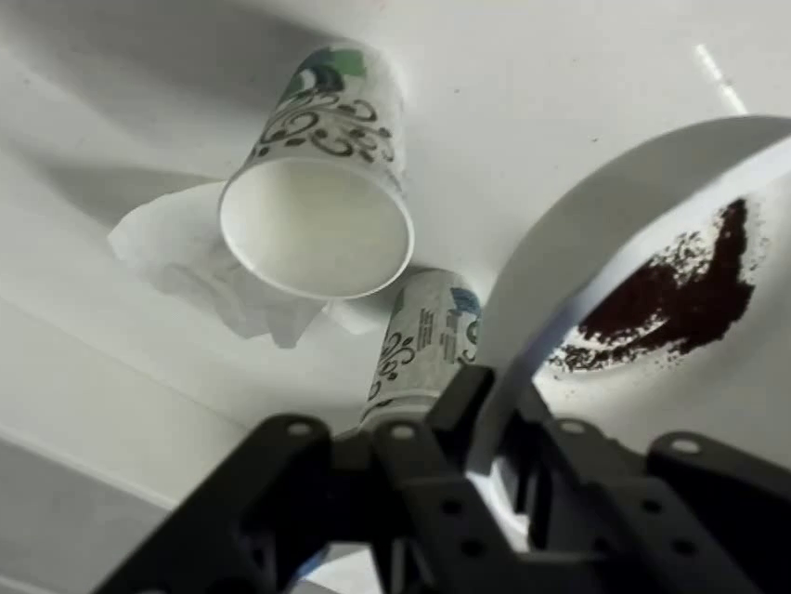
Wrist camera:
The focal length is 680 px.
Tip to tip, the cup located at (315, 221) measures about 0.124 m.
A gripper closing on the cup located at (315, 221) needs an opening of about 0.076 m.
